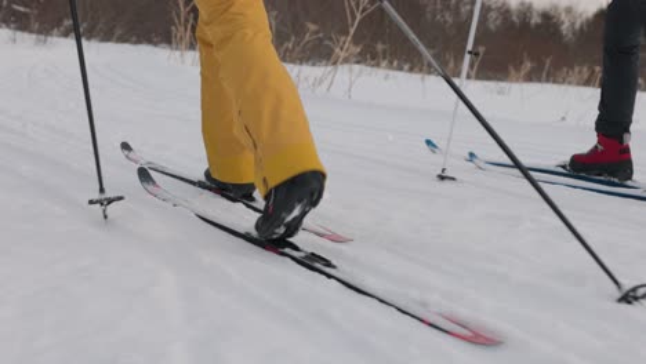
Which is the closer of the two, the boot sole at (603, 170) or the black ski at (318, 266)? Answer: Comparing the boot sole at (603, 170) with the black ski at (318, 266), the nearer to the camera is the black ski.
Guess how far the red ski boot at (605, 159) is from the lens. Roughly is fine. Answer: Along the camera's viewing axis, the red ski boot at (605, 159) is 4.4 m out.
How long is the black ski boot at (290, 206) in actual size? Roughly is fine. Answer: The length of the black ski boot at (290, 206) is about 0.3 m.
I need the length of the boot sole at (603, 170). Roughly is fine. Answer: The estimated length of the boot sole at (603, 170) is 0.3 m.
